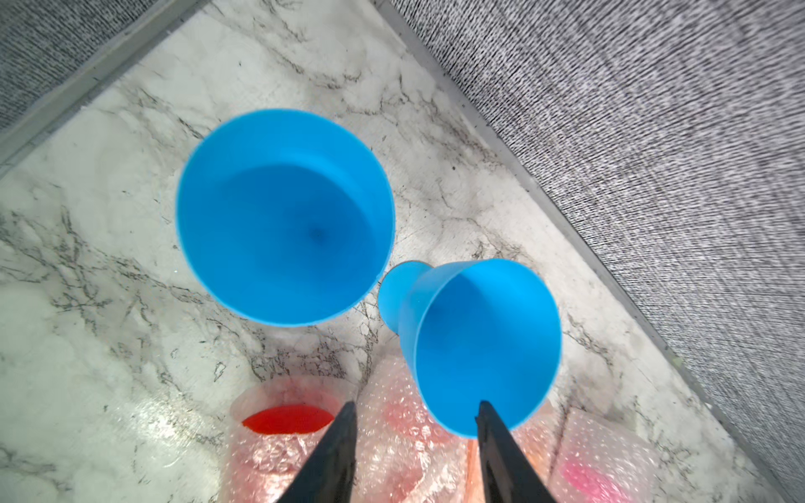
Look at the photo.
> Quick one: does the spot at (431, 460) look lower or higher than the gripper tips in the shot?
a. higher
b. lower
b.
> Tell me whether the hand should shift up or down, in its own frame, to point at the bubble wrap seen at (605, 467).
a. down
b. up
a.
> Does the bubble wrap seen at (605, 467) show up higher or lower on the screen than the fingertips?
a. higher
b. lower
b.
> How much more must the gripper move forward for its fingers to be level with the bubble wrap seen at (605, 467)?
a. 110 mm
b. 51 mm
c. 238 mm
a.
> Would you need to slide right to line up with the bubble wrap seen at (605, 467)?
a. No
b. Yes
b.
